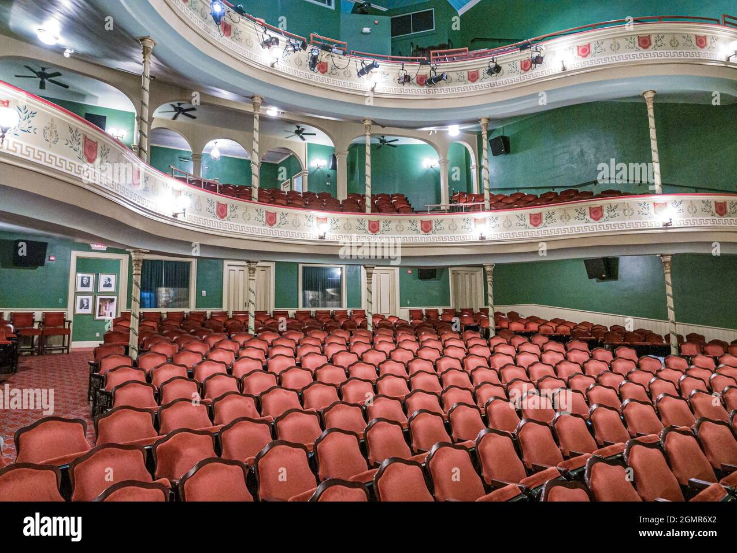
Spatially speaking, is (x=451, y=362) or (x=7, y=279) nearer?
(x=451, y=362)

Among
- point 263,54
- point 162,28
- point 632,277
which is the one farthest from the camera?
point 632,277

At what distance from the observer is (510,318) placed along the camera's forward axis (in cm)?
1415

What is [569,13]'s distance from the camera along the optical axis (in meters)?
13.8

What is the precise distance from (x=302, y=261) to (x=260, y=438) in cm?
735

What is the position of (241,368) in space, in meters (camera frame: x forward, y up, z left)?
(5.81, -1.28, 1.78)

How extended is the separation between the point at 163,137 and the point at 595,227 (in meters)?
13.0

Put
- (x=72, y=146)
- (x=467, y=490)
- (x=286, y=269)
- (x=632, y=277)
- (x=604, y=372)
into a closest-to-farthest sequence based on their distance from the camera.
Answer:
(x=467, y=490), (x=72, y=146), (x=604, y=372), (x=632, y=277), (x=286, y=269)

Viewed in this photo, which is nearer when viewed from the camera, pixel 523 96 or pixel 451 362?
pixel 451 362

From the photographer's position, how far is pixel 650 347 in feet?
33.4

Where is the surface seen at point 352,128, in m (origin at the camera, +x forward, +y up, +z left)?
(13.14, 4.68, 0.51)

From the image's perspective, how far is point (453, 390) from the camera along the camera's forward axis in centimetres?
508

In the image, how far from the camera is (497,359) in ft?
24.1

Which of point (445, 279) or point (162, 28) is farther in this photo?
point (445, 279)

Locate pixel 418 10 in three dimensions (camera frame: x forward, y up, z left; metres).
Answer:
(17.41, 11.15, -2.08)

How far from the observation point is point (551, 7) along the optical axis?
1425 cm

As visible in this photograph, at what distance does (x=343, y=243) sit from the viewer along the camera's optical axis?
10.3m

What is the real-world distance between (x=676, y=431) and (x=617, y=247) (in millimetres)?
7106

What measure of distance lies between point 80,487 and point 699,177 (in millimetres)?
14040

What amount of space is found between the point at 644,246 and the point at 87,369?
12429 millimetres

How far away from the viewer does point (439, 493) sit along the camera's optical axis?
9.40ft

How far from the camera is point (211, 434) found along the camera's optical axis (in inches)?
133
